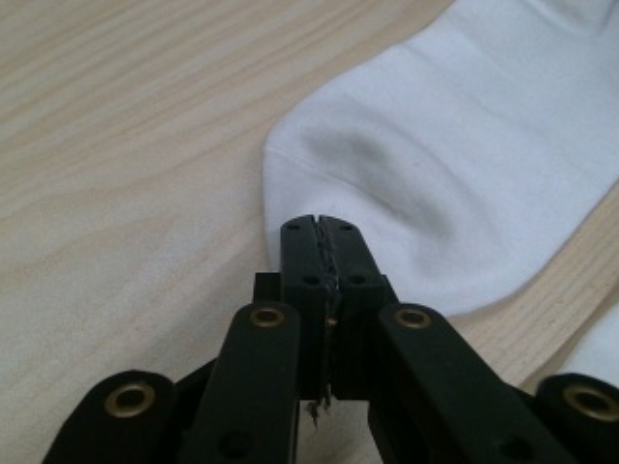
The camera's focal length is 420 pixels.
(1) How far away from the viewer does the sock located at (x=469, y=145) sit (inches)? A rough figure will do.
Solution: 5 inches
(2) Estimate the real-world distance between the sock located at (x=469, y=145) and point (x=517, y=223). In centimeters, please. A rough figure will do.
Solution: 3 centimeters
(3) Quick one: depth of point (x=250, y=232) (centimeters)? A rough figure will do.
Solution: 12 centimeters
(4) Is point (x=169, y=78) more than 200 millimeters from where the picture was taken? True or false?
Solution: false
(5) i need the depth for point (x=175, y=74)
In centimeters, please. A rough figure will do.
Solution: 14 centimeters
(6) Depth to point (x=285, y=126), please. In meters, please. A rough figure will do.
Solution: 0.13 meters
